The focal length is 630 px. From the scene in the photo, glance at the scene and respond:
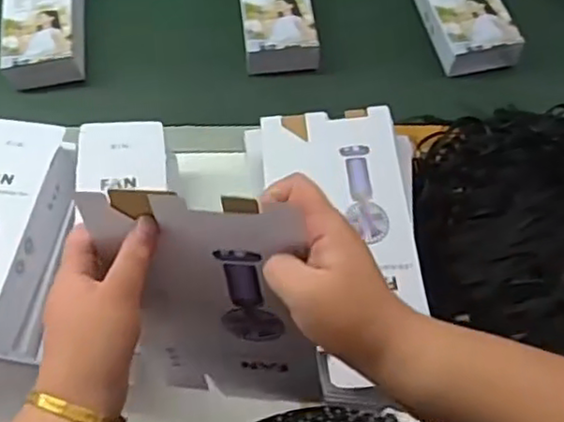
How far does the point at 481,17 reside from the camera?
83.3cm

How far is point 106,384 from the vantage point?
39.0 cm

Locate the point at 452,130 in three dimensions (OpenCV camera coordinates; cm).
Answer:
(20.9, -10.3, 79.1)

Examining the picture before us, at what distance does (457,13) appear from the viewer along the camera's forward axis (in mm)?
838

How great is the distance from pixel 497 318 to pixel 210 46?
1.679 feet

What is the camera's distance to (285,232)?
404mm

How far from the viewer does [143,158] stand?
68.5cm

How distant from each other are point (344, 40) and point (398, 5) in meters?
0.10

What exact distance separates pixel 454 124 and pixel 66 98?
50.4 cm

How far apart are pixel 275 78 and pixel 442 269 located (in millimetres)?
330

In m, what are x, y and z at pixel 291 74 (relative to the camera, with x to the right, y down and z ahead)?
(0.013, -0.192, 0.862)

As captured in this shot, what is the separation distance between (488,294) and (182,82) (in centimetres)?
46.6

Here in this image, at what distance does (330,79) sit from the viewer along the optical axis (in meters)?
0.85

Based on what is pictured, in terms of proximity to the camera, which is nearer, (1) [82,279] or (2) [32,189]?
(1) [82,279]

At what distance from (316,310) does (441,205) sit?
0.40 metres

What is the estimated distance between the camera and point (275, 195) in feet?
1.30

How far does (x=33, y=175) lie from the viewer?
672mm

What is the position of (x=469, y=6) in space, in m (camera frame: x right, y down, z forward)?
(0.254, -0.280, 0.842)

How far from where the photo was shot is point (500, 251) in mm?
708
